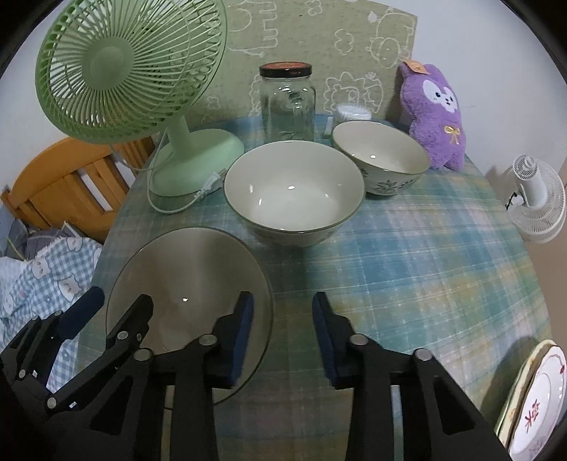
Q: 450 mm — is the point at (424, 248) closer than that to the camera?
1) Yes
2) No
A: 1)
Q: Is the point at (266, 409) or is the point at (186, 223) the farther one from the camera?
1) the point at (266, 409)
2) the point at (186, 223)
A: 2)
Q: Does the point at (382, 151) lie farther from the camera than the point at (226, 296)?
1) Yes
2) No
A: 1)
Q: Of the two, the point at (299, 188) and the point at (144, 277), which is closest to the camera?
1) the point at (144, 277)
2) the point at (299, 188)
A: 1)
Q: Measure the straight-line distance from the point at (226, 296) to the point at (144, 277).
1) 70 mm
2) 114 mm
3) 186 mm
A: 1)
Q: Any idea how far the point at (299, 188) is from the point at (186, 223)?
1) 304 mm
2) 144 mm
A: 2)
